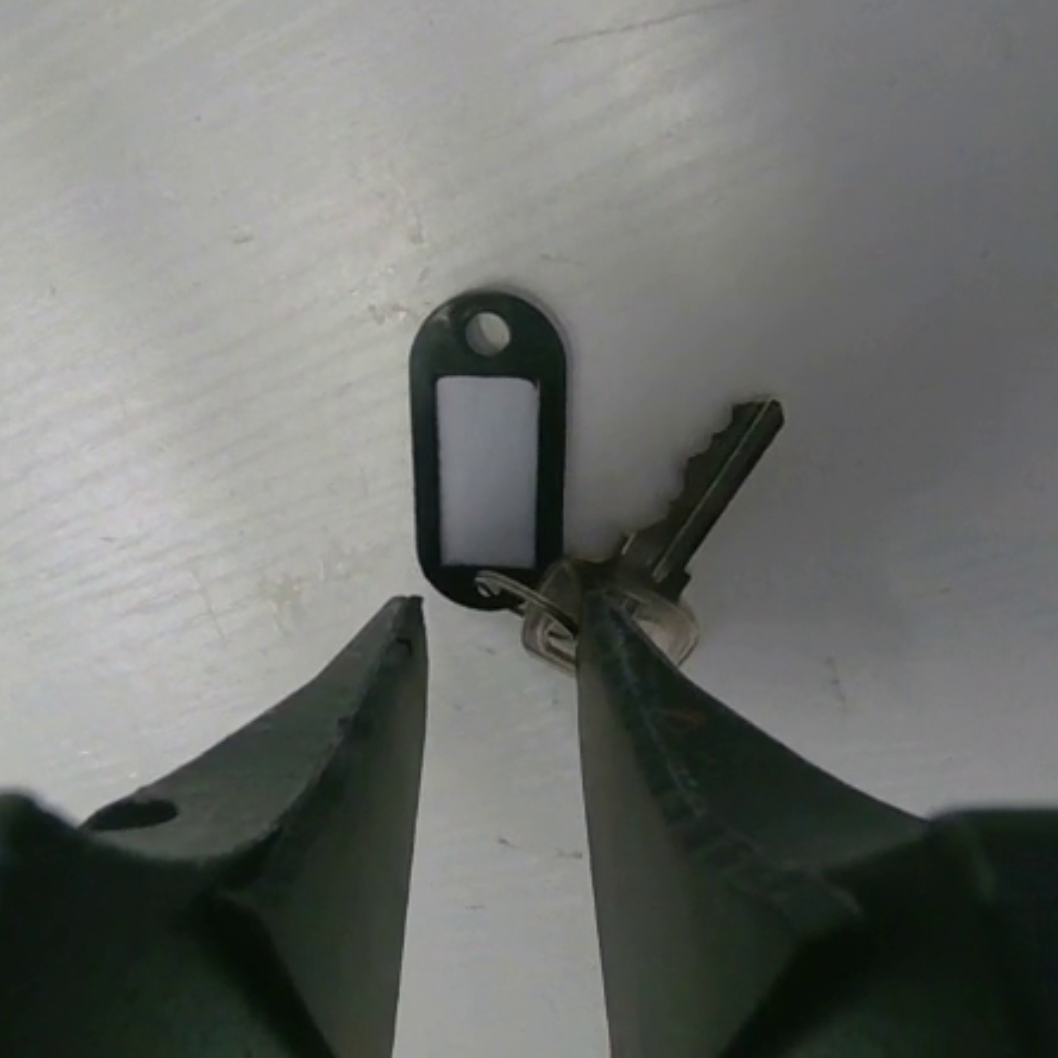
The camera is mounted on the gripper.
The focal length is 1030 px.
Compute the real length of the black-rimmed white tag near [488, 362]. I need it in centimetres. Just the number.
4.9
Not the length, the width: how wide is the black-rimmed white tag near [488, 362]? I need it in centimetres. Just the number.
2.3
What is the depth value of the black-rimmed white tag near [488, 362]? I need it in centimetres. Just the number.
14.6
